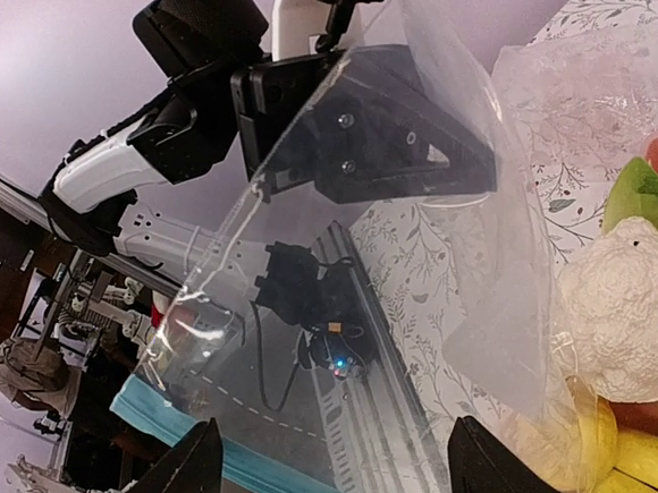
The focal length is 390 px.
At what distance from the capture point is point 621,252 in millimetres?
165

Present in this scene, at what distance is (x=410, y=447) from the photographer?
1.193ft

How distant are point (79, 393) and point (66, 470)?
70.4cm

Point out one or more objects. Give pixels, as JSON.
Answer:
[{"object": "zipper", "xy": [259, 476]}]

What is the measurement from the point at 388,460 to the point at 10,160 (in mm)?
775

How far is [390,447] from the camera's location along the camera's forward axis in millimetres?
380

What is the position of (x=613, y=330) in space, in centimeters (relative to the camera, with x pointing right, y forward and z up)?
(14.3, 15.6, -4.3)

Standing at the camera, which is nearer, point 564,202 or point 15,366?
point 564,202

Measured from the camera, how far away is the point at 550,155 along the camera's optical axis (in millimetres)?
405

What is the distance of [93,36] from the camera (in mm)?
465

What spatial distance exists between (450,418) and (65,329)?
11.977 ft

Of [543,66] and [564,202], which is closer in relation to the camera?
[564,202]

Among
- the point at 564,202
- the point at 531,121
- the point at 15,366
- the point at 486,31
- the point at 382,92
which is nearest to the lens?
the point at 382,92

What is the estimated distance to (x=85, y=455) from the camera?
250.7 cm

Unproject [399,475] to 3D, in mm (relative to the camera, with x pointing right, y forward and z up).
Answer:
(74, 351, -239)

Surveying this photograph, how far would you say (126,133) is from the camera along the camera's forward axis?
0.940ft

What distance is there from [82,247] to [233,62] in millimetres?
347

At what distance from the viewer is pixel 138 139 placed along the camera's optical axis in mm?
267
